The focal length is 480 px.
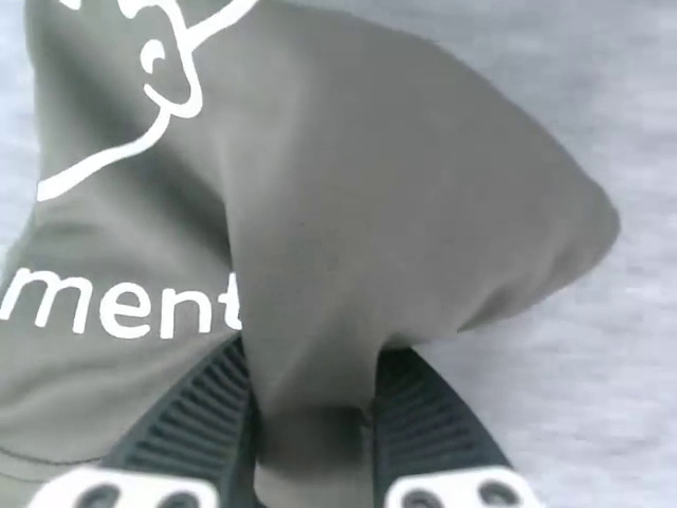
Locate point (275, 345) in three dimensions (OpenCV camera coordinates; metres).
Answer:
(-0.019, 0.023, 0.121)

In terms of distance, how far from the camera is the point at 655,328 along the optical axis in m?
0.155

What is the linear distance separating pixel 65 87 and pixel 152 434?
92mm

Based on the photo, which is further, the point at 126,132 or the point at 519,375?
the point at 519,375

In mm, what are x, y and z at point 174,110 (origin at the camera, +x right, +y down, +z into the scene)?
(-45, -37, 124)

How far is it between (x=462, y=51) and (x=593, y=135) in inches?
1.79

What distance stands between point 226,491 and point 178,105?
93mm

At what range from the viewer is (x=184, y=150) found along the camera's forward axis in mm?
127

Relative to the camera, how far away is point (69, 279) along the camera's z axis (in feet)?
0.454

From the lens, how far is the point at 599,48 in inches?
5.13

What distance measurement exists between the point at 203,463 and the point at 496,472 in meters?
0.049

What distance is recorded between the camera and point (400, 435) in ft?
0.293

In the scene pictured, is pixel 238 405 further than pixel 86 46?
No

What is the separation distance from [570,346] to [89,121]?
15.8 centimetres

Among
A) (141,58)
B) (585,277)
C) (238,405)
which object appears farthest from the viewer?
(585,277)

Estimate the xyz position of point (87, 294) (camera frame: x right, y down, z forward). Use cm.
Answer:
(-7.6, 1.2, 13.9)

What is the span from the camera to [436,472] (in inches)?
3.14

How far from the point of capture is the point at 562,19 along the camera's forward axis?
0.420 ft

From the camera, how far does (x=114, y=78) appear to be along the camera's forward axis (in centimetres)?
12.3

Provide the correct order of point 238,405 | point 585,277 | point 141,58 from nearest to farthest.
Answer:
point 238,405 < point 141,58 < point 585,277

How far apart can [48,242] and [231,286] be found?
53 mm

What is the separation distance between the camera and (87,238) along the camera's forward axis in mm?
134
